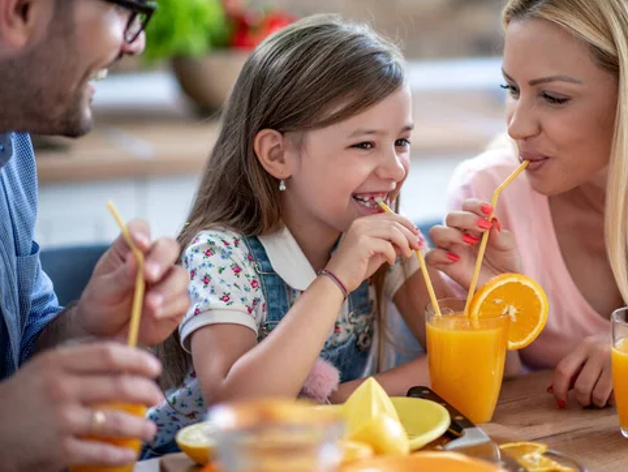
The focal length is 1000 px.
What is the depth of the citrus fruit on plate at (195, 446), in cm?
115.5
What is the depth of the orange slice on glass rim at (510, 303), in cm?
143.9
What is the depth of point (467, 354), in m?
1.372
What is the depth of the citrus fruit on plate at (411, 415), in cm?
123.2
